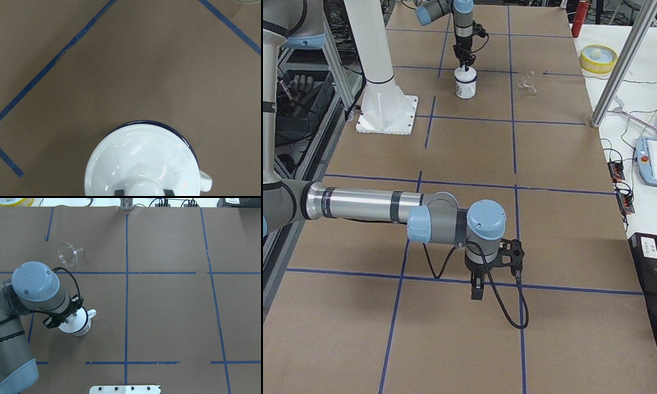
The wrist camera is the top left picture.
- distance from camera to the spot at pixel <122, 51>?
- About 295 mm.
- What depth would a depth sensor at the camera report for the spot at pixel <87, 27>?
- About 297 mm.
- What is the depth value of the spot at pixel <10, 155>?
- About 293 mm.
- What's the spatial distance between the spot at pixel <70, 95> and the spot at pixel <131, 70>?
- About 103 mm.
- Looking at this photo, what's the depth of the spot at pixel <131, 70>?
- About 293 mm.
